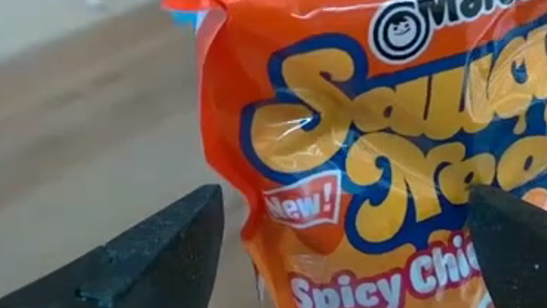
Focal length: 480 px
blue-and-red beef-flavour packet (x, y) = blue-and-red beef-flavour packet not found
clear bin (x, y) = not visible
